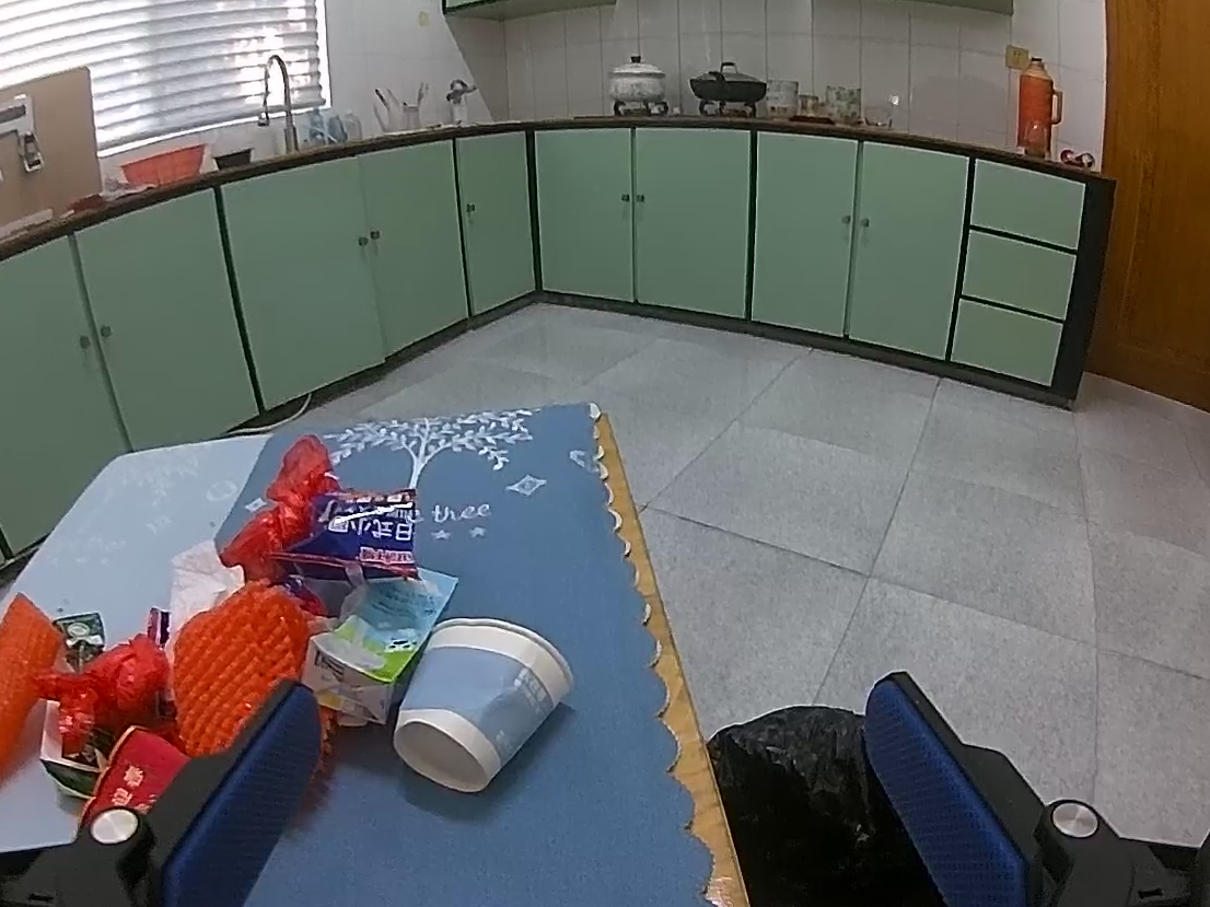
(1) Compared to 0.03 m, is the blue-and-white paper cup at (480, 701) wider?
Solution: yes
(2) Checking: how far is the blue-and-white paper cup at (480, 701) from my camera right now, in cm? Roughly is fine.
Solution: 29 cm
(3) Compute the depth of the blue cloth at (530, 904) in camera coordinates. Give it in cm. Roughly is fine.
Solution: 25 cm
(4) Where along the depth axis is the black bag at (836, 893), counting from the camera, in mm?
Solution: 545 mm
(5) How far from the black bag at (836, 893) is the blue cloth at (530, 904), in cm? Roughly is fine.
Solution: 45 cm
